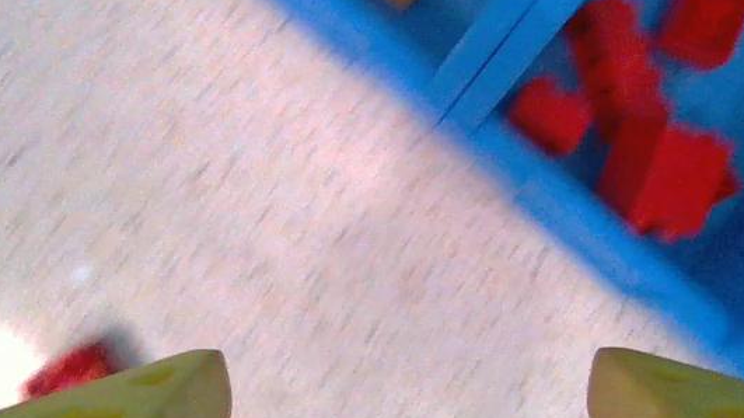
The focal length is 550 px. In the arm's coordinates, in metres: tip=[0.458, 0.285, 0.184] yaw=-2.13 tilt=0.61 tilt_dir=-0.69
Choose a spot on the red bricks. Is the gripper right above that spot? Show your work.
Red bricks: at (643, 145)
Going straight down, the gripper lands at: (374, 298)
Error right in the picture: about 0.108 m
Error up in the picture: about 0.063 m
Picture right, in the arm's axes = (cos(yaw), sin(yaw)) = (cos(-2.13), sin(-2.13)) = (-0.531, -0.848)
Picture up, in the arm's axes = (-sin(yaw), cos(yaw)) = (0.848, -0.531)
Move = error right * picture right + error up * picture up = 0.108 * (-0.531, -0.848) + 0.063 * (0.848, -0.531) = (-0.004, -0.125) m
New position = tip + move = (0.458, 0.285) + (-0.004, -0.125) = (0.454, 0.160) m
Distance to move = sqrt((-0.004)^2 + (-0.125)^2) = 0.125 m
Lined up (within 0.02 m)? 0.125 >= 0.02, so no
